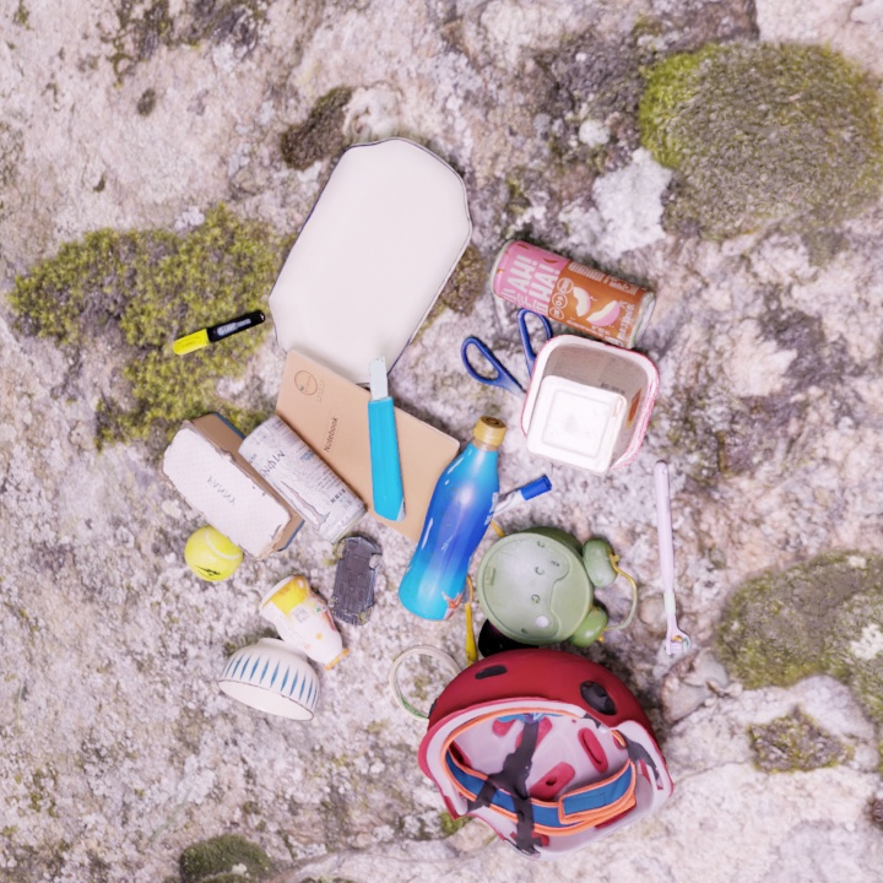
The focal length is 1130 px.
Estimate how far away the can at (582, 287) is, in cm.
104.8
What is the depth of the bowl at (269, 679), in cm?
127.3
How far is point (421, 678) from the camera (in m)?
1.225
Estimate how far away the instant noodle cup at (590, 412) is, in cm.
102.7
